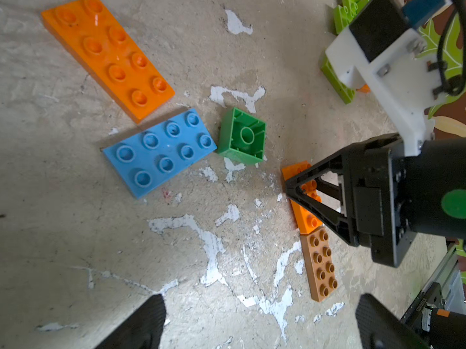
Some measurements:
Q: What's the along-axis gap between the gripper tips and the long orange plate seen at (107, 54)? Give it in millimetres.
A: ~83 mm
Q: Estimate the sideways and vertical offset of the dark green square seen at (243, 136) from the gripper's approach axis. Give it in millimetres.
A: left: 16 mm; up: 41 mm
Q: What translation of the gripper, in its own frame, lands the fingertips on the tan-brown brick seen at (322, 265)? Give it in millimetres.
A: right: 61 mm; down: 84 mm; forward: 103 mm
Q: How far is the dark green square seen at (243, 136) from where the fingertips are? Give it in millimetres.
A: ~118 mm
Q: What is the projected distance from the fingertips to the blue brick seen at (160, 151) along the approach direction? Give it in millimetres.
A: ~71 mm
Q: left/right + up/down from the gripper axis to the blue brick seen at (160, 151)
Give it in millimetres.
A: left: 66 mm; up: 43 mm
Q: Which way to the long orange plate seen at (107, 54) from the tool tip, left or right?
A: left
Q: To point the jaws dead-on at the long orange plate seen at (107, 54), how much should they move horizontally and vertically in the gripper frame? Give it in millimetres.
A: left: 91 mm; up: 94 mm
